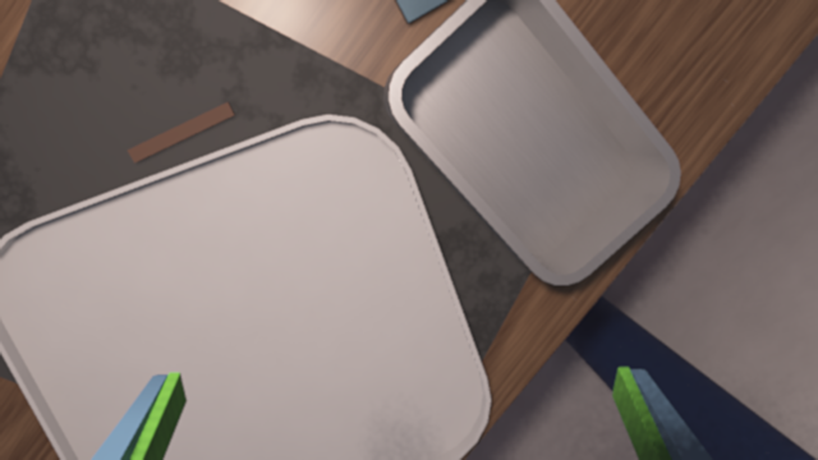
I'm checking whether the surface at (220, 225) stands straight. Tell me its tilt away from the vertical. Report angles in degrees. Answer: 90°
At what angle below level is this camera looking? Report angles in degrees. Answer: 77°
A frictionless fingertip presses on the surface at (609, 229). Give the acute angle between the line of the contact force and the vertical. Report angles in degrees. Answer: 90°
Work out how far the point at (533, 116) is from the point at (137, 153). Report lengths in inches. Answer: 10.9 inches
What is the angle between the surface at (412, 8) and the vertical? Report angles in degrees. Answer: 90°
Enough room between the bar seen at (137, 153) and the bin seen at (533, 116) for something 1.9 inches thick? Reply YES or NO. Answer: YES
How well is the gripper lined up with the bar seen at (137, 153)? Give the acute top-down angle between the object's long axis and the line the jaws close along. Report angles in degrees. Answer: 25°
